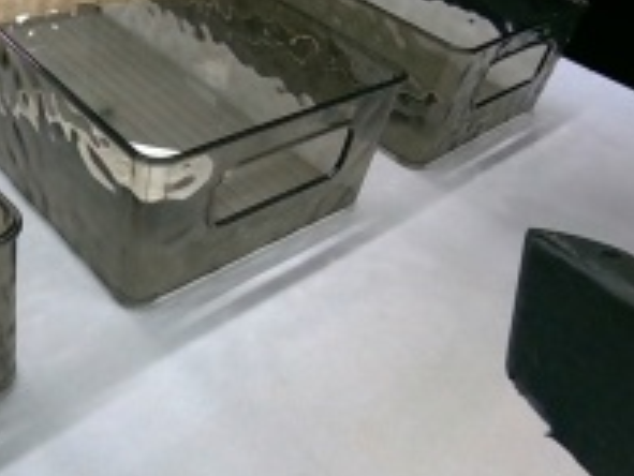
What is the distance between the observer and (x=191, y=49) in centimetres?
42.3

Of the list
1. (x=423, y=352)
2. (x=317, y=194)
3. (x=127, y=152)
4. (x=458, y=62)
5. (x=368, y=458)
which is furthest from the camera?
(x=458, y=62)

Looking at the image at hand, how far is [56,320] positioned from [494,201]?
25.3cm

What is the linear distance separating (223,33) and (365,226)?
142 millimetres

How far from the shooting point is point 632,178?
1.550 feet

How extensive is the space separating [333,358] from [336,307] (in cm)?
3.0

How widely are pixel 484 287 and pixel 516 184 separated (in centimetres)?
10.5

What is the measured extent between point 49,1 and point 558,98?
371 millimetres

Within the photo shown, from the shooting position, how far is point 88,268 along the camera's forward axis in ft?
0.947

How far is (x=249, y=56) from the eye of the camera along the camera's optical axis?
0.393 m

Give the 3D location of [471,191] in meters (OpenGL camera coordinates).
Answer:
(0.085, 0.027, -0.412)

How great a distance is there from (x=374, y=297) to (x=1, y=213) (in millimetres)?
177

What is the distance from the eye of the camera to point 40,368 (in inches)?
9.62

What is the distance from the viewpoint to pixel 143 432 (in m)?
0.238

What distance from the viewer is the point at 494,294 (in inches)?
13.64

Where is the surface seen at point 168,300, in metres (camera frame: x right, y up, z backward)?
(-0.062, -0.026, -0.288)

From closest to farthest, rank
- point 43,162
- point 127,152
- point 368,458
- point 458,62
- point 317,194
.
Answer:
point 127,152 → point 368,458 → point 43,162 → point 317,194 → point 458,62

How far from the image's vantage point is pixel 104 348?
260 mm

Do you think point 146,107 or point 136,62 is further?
point 136,62

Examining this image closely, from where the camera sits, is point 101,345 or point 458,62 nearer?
point 101,345

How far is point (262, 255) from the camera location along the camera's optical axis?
324 millimetres

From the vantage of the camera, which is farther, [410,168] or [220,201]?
[410,168]

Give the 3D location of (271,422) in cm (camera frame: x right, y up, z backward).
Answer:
(-1.7, -6.7, -25.7)
